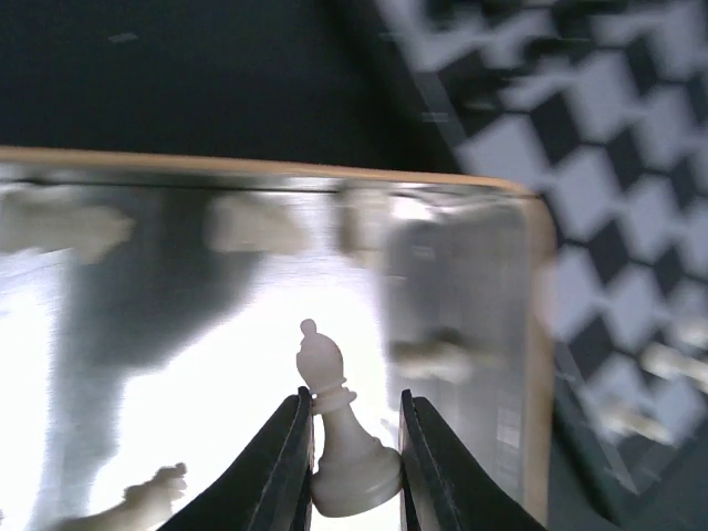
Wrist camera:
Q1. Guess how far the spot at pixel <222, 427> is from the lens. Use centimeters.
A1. 15.0 centimeters.

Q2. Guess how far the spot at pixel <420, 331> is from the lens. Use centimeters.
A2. 17.6 centimeters.

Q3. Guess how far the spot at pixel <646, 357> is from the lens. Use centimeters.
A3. 21.2 centimeters.

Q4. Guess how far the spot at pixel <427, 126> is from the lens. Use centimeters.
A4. 16.0 centimeters.

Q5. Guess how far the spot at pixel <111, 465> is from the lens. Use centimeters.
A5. 13.8 centimeters.

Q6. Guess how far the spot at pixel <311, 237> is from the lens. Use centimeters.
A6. 15.5 centimeters.

